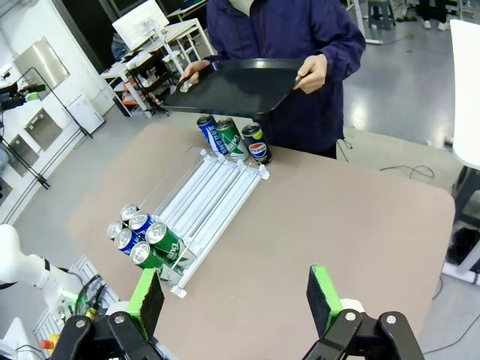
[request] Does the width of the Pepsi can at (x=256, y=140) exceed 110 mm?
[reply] no
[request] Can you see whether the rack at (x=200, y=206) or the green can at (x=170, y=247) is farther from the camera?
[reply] rack
